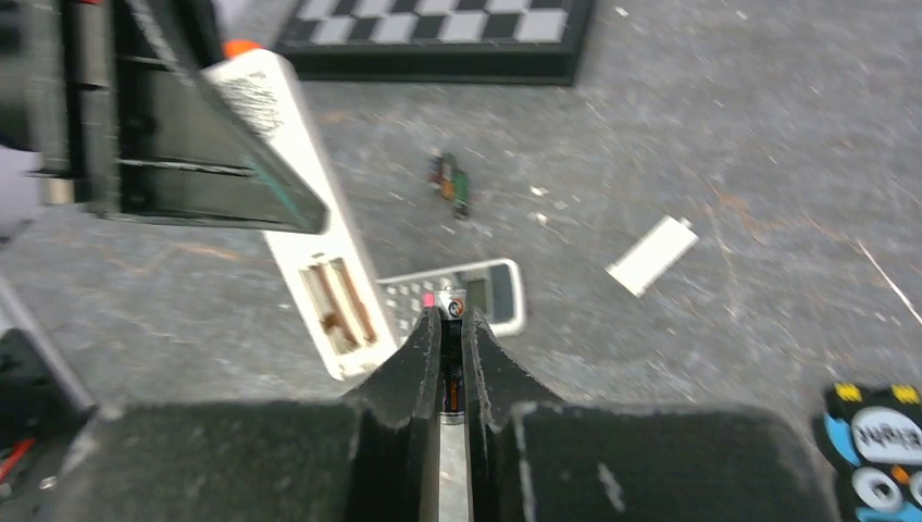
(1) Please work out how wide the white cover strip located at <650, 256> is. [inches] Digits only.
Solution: 1.1
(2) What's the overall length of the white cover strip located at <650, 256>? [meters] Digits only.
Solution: 0.067
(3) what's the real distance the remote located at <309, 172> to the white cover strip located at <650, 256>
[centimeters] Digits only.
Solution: 23.5
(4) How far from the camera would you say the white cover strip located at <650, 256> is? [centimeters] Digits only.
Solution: 32.5
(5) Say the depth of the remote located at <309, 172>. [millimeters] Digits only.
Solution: 200
